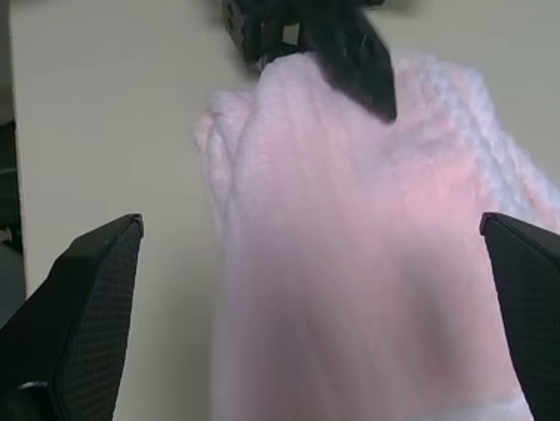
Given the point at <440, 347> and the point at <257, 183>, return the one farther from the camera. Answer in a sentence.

From the camera's viewpoint, the farther of the point at <440, 347> and the point at <257, 183> is the point at <257, 183>.

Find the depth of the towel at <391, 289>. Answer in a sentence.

The towel at <391, 289> appears at a camera distance of 22.1cm.

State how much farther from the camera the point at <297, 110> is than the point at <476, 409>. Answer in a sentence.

The difference in camera distance, the point at <297, 110> minus the point at <476, 409>, is 6.2cm.

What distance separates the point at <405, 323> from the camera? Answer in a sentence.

The point at <405, 323> is at a depth of 21.4cm.

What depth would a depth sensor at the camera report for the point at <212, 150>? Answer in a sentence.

The point at <212, 150> appears at a camera distance of 26.8cm.

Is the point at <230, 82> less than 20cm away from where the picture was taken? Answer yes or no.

No

